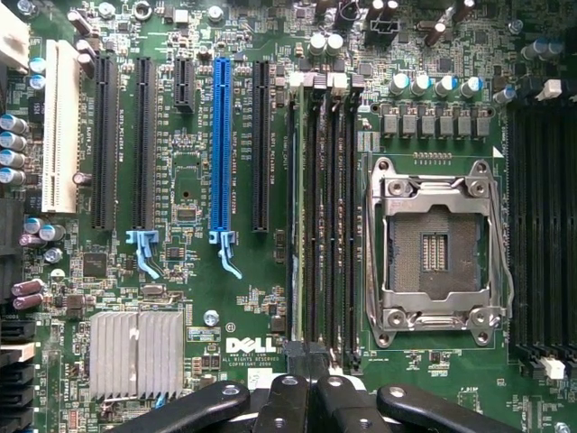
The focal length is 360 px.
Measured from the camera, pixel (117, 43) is 0.19 m away.
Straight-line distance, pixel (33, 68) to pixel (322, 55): 0.15 m.
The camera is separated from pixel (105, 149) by 0.18 m.
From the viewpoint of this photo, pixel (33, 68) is 0.18 m away.
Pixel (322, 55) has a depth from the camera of 0.20 m.
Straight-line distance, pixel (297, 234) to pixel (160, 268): 0.08 m.
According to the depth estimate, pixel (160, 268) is 0.19 m from the camera.
